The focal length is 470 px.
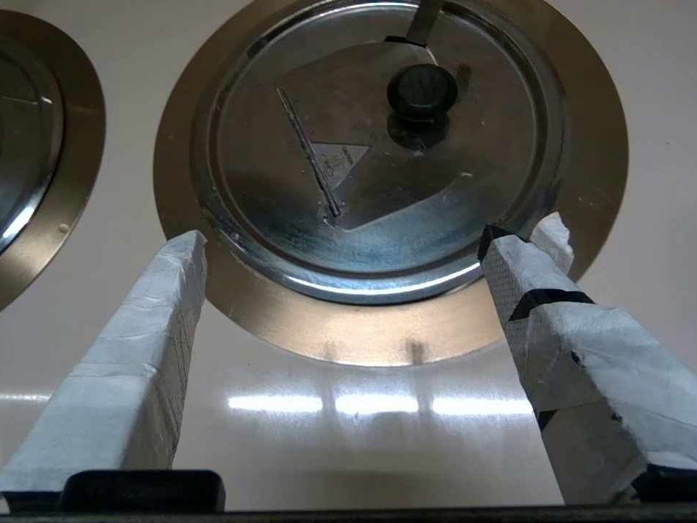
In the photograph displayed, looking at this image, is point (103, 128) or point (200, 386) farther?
point (103, 128)

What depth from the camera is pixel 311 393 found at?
0.25 meters

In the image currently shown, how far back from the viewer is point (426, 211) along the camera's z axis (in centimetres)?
27.6

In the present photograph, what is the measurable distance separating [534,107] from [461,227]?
9.2 centimetres

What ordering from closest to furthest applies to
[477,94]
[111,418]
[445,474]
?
1. [111,418]
2. [445,474]
3. [477,94]

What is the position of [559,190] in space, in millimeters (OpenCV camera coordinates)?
(118, -40, 275)

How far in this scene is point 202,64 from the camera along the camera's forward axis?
1.064 ft

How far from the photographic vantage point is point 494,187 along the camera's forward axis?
276 millimetres

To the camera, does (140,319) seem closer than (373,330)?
Yes

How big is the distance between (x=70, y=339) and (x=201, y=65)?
0.21 metres

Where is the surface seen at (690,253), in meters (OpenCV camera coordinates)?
(0.179, -0.004, 0.261)

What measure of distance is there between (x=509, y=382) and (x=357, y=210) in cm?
12.5

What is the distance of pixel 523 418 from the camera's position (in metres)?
0.24

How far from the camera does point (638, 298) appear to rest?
0.26 m

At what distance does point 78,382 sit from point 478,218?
0.23 meters

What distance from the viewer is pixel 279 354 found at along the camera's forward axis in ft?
0.85

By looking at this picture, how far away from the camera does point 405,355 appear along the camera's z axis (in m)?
0.25

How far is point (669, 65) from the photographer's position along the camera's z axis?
11.81 inches

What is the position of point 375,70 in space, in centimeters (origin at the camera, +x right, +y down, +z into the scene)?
(1.7, -12.7, 31.3)

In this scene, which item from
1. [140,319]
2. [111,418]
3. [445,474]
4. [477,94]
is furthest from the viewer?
[477,94]

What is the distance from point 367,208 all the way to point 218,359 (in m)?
0.12

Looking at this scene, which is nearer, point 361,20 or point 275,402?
point 275,402

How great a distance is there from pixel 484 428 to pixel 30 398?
255mm
